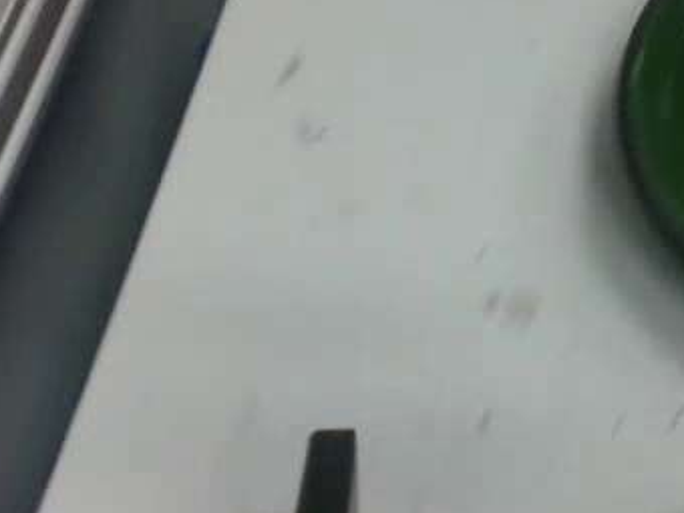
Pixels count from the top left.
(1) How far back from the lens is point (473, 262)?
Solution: About 44.3 cm
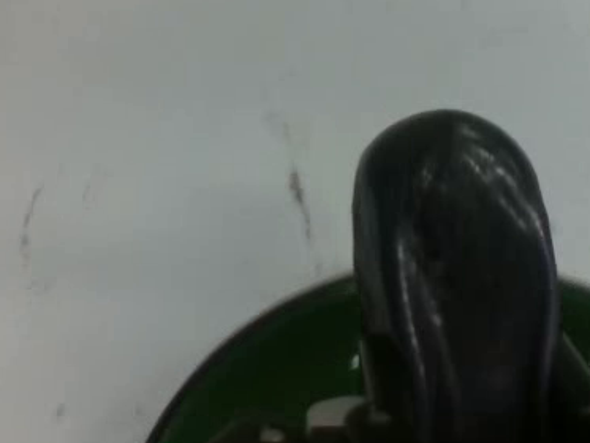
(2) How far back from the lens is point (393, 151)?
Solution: About 16.9 cm
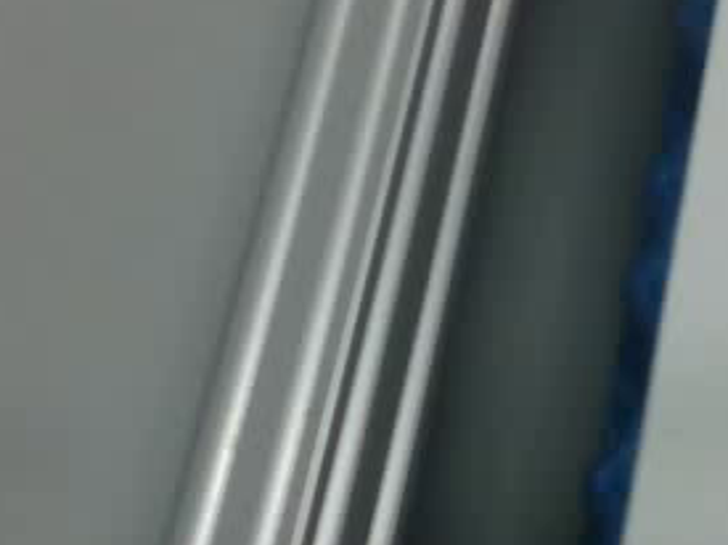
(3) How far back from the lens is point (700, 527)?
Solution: About 40.0 cm
